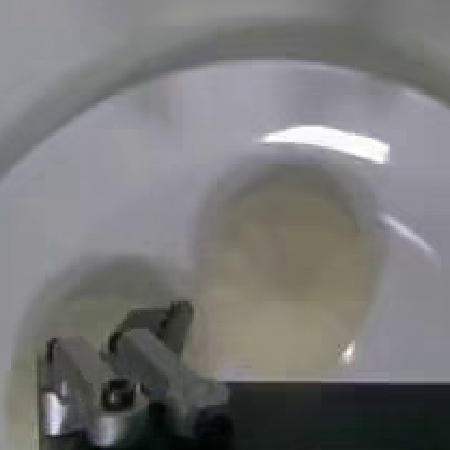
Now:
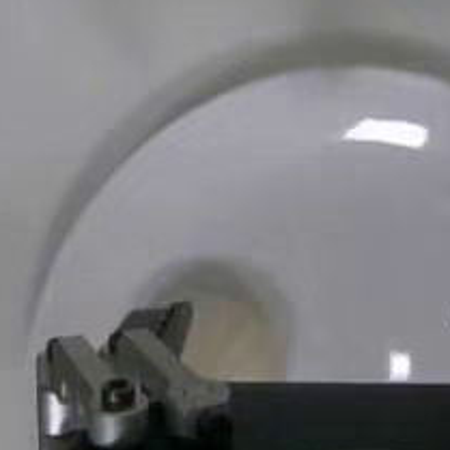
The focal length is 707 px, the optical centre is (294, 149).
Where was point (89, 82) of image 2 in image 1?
[16, 44]
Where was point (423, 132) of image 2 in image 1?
[385, 144]
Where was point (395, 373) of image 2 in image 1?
hidden
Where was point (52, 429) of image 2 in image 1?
on the gripper
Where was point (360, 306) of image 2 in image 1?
[295, 329]
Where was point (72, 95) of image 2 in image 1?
out of view
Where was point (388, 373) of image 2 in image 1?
hidden
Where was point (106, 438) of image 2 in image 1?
on the gripper
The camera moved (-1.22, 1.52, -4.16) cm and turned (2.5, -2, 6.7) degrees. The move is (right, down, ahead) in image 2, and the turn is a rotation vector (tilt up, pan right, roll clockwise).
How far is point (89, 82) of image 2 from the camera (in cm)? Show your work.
Match in image 1: (16, 44)
Lens distortion: small
Corrected for the turn = (16, 44) rotated by (-2.5, 2, -6.7) degrees = (37, 108)
Disparity in x = 37 - 89 = -52 px
Pixels from centre = 37 - 294 = -257 px
Depth = (focal length · move right - pixels from centre · move ahead) / disparity = (707 · (-1.22) - (-257) · (-4.16)) / (-52) = (-862.54 - 1069.12) / (-52) = -1931.66 / (-52) = 37.1 cm
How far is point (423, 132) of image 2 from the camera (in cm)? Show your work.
Match in image 1: (385, 144)
Lens distortion: small
Corrected for the turn = (385, 144) rotated by (-2.5, 2, -6.7) degrees = (411, 163)
Disparity in y = 163 - 132 = 31 px
Pixels from centre = 163 - 149 = 14 px
Depth = (focal length · move down - pixels from centre · move ahead) / disparity = (707 · 1.52 - 14 · (-4.16)) / 31 = (1074.64 - (-58.24)) / 31 = 1132.88 / 31 = 36.5 cm
